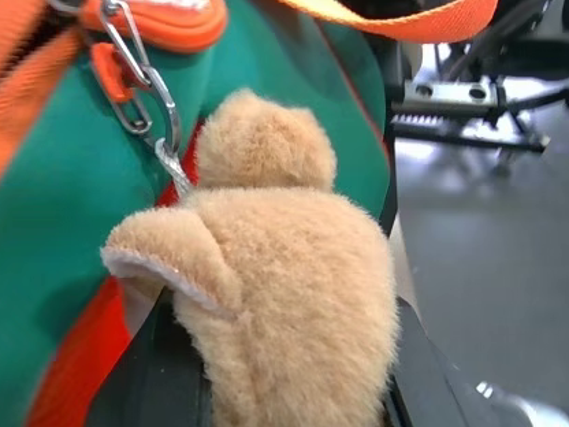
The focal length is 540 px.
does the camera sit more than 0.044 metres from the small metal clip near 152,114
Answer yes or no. Yes.
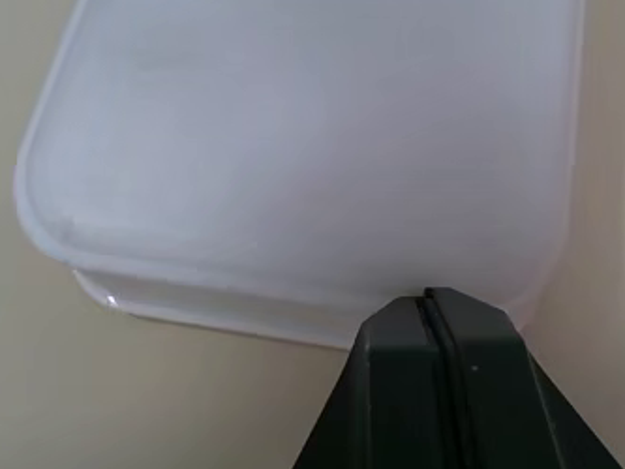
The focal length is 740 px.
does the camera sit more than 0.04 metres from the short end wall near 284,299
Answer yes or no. Yes.
